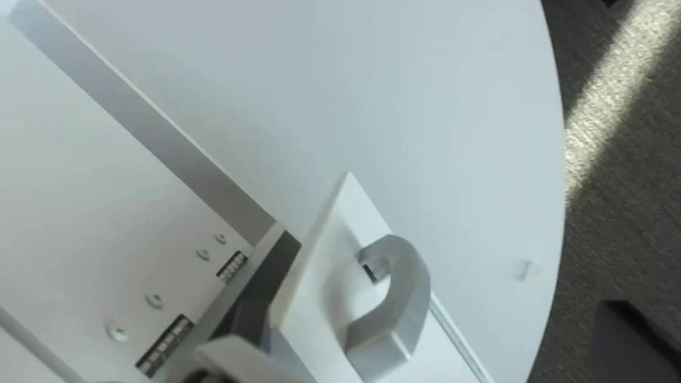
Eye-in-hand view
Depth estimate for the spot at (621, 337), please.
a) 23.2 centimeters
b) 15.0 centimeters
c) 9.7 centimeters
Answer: b) 15.0 centimeters
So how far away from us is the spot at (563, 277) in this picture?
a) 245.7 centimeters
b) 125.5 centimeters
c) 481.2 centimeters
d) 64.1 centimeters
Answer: b) 125.5 centimeters
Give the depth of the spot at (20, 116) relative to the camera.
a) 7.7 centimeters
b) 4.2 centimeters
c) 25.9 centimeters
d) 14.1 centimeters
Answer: c) 25.9 centimeters
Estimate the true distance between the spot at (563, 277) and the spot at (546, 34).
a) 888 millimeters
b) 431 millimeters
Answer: a) 888 millimeters
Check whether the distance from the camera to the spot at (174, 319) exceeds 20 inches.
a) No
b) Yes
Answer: a) No
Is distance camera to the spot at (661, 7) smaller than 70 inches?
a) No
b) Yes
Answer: b) Yes
